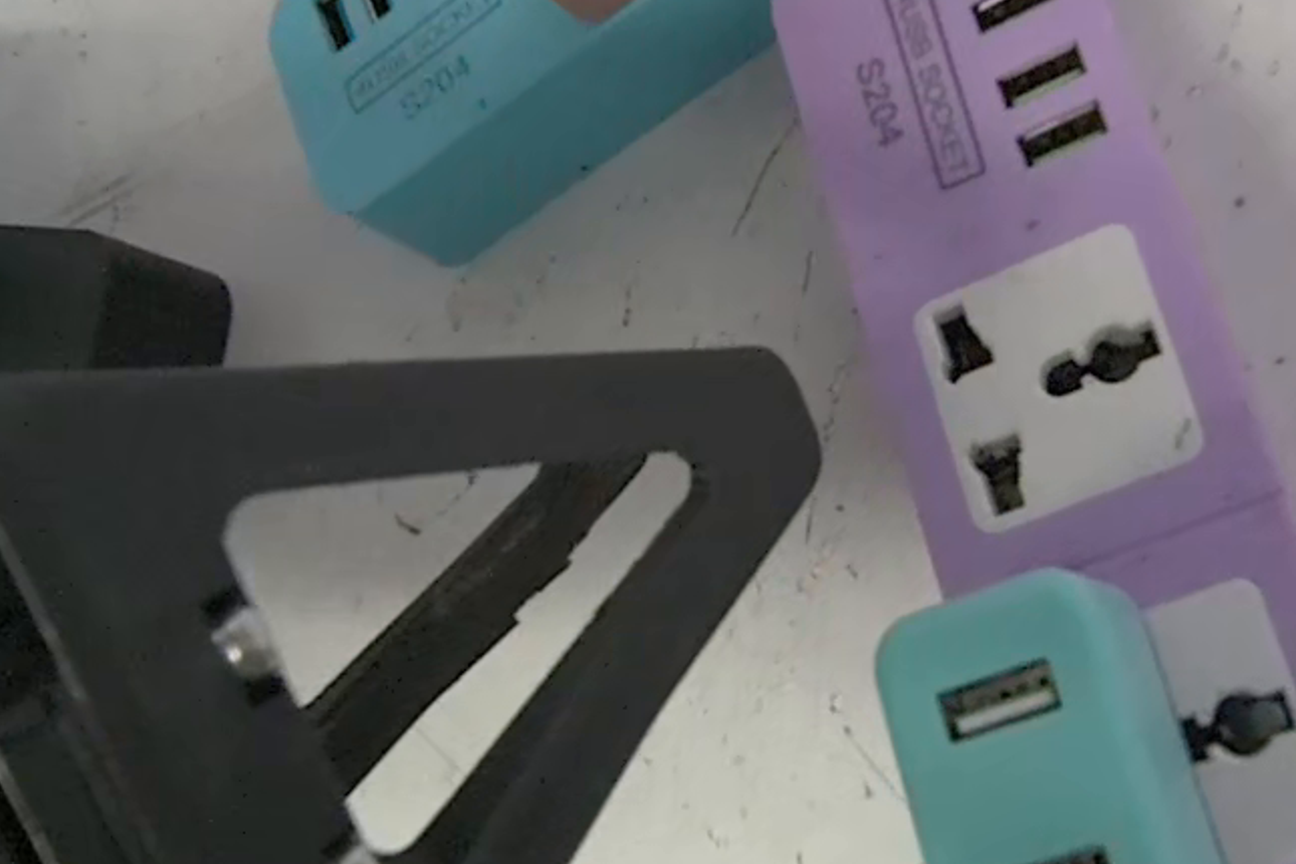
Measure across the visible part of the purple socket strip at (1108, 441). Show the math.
Physical size ≈ 4.8 cm
Endpoints: (917, 509), (1247, 392)
Size in pixels = √((1247 − 917)² + (509 − 392)²) = 350 px
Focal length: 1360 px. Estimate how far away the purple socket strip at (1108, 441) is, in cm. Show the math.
Depth = focal length × physical size / size in pixels = 1360 × 4.8 / 350 = 18.7 cm
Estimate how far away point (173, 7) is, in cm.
31.2
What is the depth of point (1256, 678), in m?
0.176
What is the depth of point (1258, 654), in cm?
17.6
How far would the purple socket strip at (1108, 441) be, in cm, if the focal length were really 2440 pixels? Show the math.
Depth = focal length × physical size / size in pixels = 2440 × 4.8 / 350 = 33.5 cm
